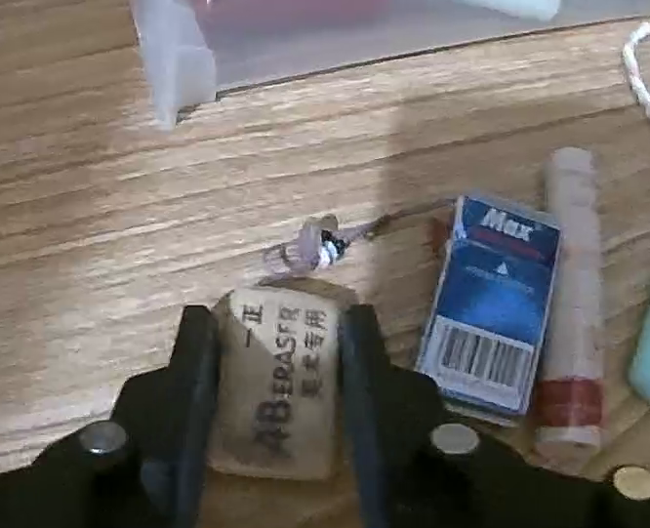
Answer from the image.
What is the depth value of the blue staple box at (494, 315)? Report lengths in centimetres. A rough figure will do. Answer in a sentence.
Measured from the camera, the blue staple box at (494, 315) is 13 centimetres away.
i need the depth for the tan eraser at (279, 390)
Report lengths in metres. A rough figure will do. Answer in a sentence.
In this image, the depth of the tan eraser at (279, 390) is roughly 0.12 metres.
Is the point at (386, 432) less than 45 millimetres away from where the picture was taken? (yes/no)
No
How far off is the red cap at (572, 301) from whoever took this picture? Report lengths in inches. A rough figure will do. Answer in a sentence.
The range from the camera to the red cap at (572, 301) is 5 inches.
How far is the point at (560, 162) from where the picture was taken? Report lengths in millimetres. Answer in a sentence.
The z-distance from the camera to the point at (560, 162) is 158 millimetres.
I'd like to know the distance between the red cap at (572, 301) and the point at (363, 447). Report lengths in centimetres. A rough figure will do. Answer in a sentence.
The real-world distance between the red cap at (572, 301) and the point at (363, 447) is approximately 7 centimetres.
